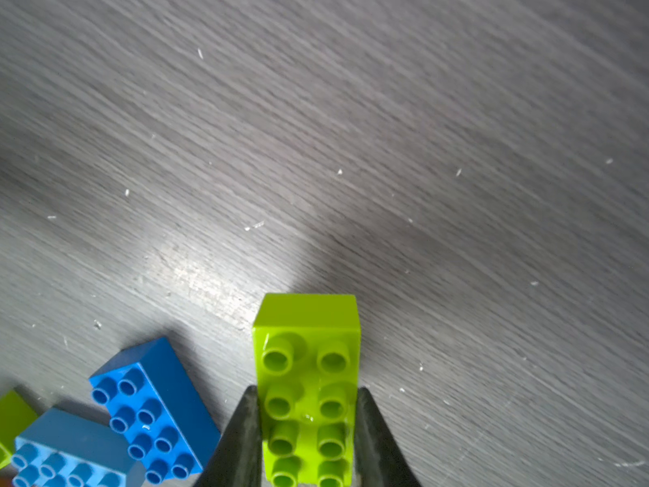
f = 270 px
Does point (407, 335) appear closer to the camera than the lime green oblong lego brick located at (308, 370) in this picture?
No.
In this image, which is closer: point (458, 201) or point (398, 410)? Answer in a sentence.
Checking point (458, 201) against point (398, 410), the one with less depth is point (458, 201).
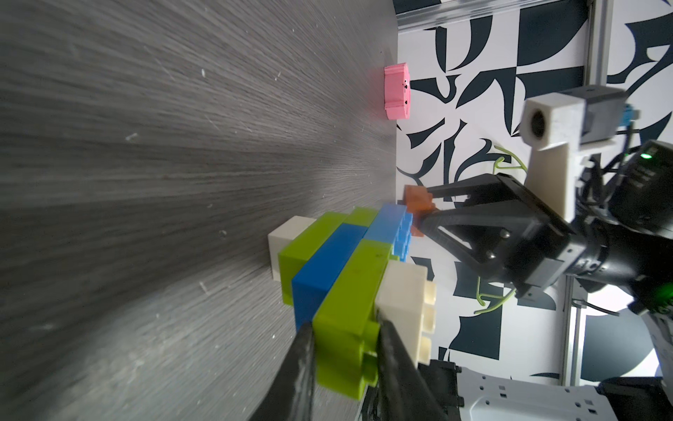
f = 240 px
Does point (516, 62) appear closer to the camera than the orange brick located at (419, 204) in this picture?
No.
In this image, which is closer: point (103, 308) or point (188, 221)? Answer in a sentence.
Checking point (103, 308) against point (188, 221), the one with less depth is point (103, 308).
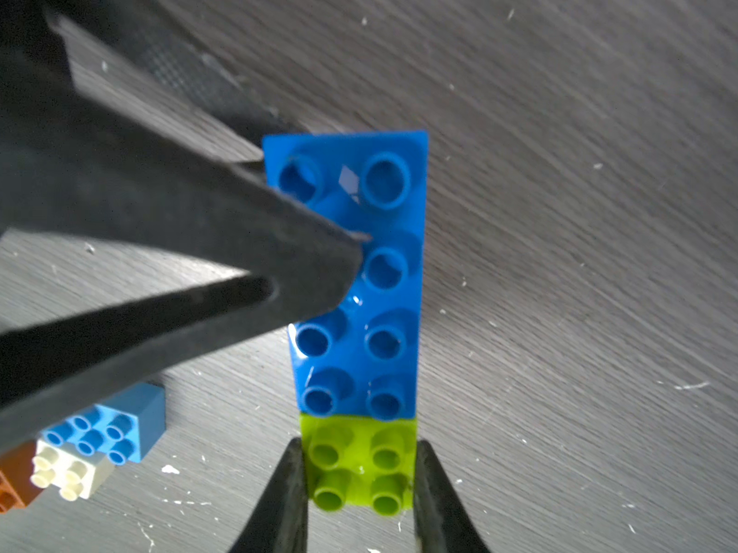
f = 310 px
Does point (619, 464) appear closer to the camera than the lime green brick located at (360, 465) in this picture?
No.
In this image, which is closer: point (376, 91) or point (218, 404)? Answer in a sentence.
Checking point (376, 91) against point (218, 404), the one with less depth is point (376, 91).
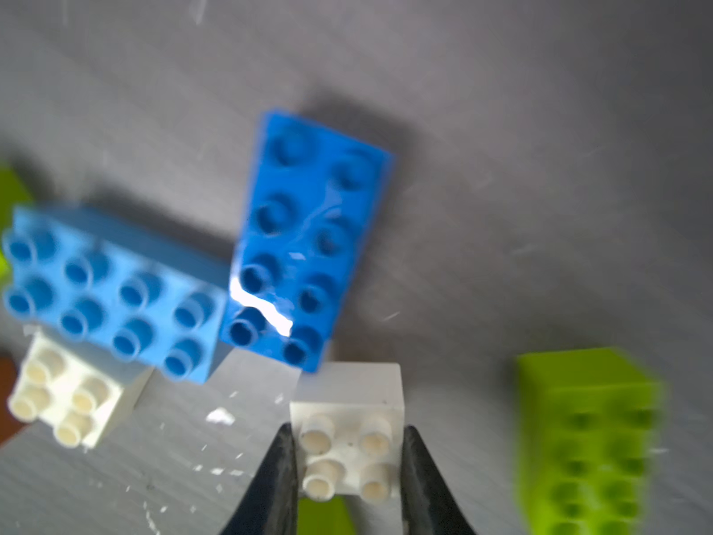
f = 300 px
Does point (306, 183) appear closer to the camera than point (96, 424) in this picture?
Yes.
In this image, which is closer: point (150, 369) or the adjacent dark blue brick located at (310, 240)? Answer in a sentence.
Checking point (150, 369) against the adjacent dark blue brick located at (310, 240), the one with less depth is the adjacent dark blue brick located at (310, 240).
